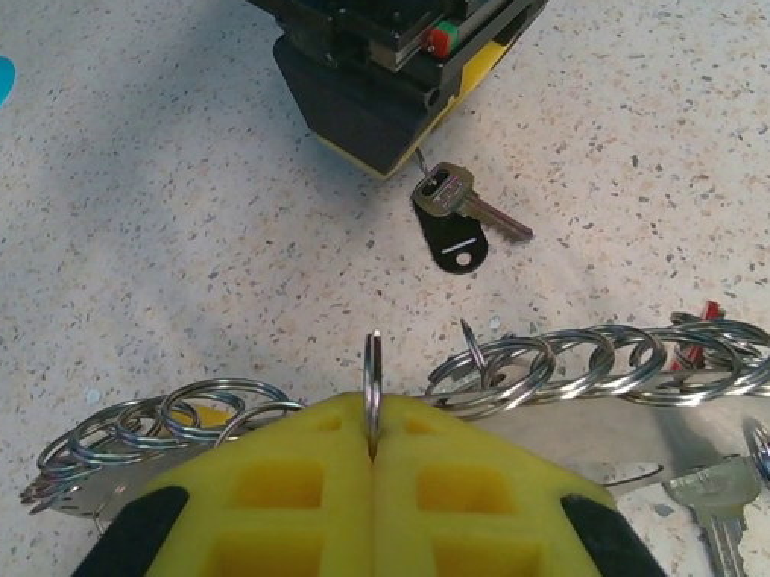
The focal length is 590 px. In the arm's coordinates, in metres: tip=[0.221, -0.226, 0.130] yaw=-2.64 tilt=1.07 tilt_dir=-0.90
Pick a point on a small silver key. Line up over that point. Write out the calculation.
Small silver key: pixel (445, 193)
Going straight down, the gripper lands at: (485, 510)
Error right in the picture ≈ -0.004 m
Error up in the picture ≈ 0.118 m
Picture right, in the arm's axes = (cos(yaw), sin(yaw)) = (cos(-2.64), sin(-2.64)) = (-0.877, -0.481)
Picture up, in the arm's axes = (-sin(yaw), cos(yaw)) = (0.481, -0.877)
Move = error right × picture right + error up × picture up = -0.004 × (-0.877, -0.481) + 0.118 × (0.481, -0.877) = (0.060, -0.102) m
New position = tip + move = (0.221, -0.226) + (0.060, -0.102) = (0.281, -0.328) m
Length of the move = √(0.060² + (-0.102)²) = 0.118 m
Already lined up (within 0.02 m)? 0.118 ≥ 0.02, so no
